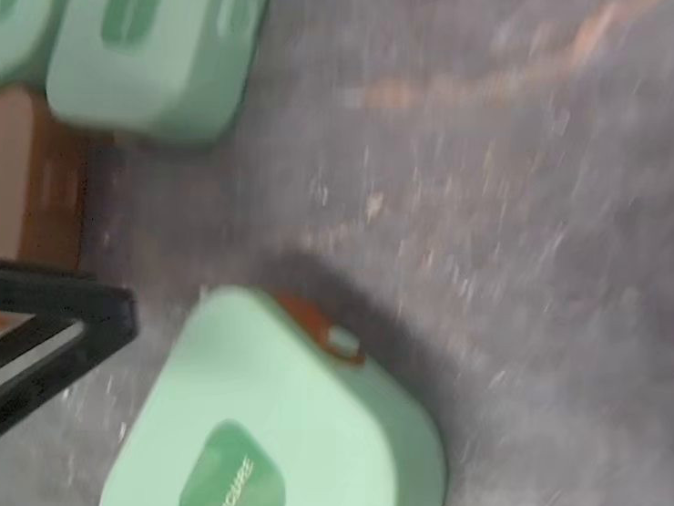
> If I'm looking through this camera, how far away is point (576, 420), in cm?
16.9
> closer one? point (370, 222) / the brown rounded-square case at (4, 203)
point (370, 222)
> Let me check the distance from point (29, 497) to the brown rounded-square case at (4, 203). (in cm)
13.0
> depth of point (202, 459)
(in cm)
21.9
